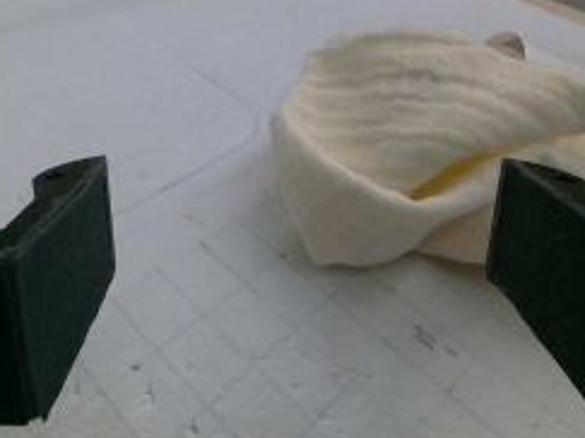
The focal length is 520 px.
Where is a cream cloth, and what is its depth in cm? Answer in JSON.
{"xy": [410, 107], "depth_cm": 16.4}
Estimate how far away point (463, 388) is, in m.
0.165
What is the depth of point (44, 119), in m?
0.245
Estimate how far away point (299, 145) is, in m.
0.167
